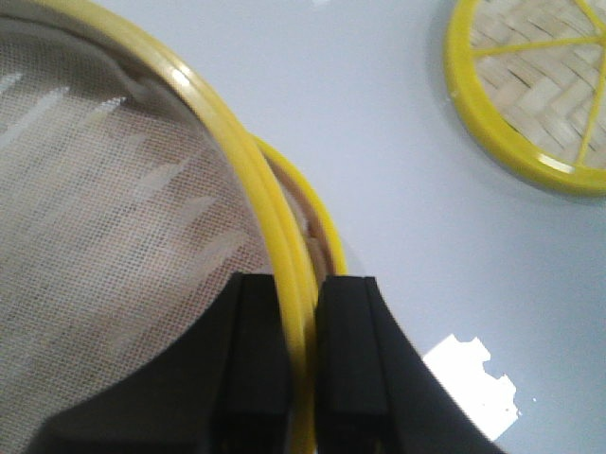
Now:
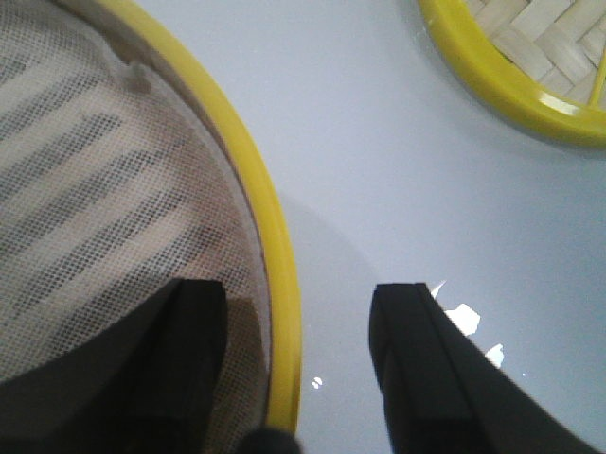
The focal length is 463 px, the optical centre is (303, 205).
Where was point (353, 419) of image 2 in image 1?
hidden
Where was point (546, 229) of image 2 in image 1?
[544, 258]
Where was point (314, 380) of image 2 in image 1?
hidden
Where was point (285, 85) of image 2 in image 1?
[345, 142]
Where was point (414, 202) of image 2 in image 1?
[441, 233]
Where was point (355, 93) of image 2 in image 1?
[397, 149]
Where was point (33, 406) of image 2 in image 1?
on the gripper
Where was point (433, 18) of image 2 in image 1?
[456, 93]
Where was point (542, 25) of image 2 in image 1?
[539, 104]
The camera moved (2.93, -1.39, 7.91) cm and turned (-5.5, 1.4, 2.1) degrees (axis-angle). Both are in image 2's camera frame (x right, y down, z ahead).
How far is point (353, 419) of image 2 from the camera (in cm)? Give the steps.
Same point in image 1: hidden, so can't triangulate
Depth ≈ 21.9 cm
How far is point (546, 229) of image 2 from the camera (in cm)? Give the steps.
Same point in image 1: (544, 258)
Lens distortion: small
With the camera's turn undone = (544, 258) rotated by (5.5, -1.4, -2.1) degrees = (529, 204)
Disparity in y = 204 − 229 = -25 px
Pixels from centre = 204 − 205 = -1 px
Depth = (focal length × move down − pixels from centre × move ahead) ÷ disparity = (463 × (-1.39) − (-1) × 7.91) ÷ (-25) = (-643.57 − (-7.91)) ÷ (-25) = -635.66 ÷ (-25) = 25.4 cm
